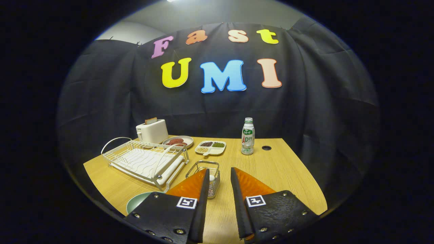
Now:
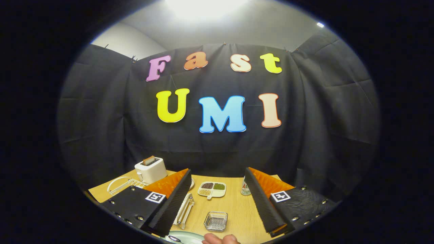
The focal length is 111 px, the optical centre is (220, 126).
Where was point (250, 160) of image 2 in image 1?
hidden
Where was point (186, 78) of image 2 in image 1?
[188, 50]
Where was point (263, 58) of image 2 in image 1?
[259, 32]
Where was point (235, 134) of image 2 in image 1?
[236, 93]
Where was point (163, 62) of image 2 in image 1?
[167, 41]
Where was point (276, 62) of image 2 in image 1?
[272, 36]
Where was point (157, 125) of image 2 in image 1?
[161, 92]
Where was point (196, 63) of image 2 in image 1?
[197, 38]
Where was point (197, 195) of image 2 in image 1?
[193, 153]
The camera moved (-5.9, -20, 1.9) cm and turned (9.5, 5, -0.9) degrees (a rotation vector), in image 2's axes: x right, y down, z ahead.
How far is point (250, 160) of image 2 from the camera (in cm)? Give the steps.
Match in image 1: hidden, so can't triangulate
Depth: about 80.2 cm
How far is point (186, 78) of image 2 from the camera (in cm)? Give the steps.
Match in image 1: (188, 50)
Lens distortion: too large to triangulate
Depth: about 78.5 cm
